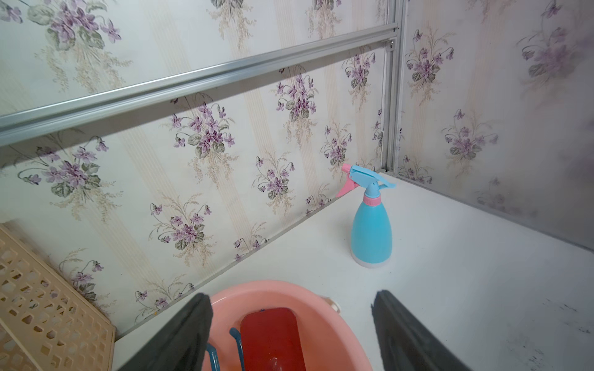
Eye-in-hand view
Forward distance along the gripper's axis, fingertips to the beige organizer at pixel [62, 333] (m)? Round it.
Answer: about 0.12 m
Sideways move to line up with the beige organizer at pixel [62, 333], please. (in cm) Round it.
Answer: 35 cm to the left
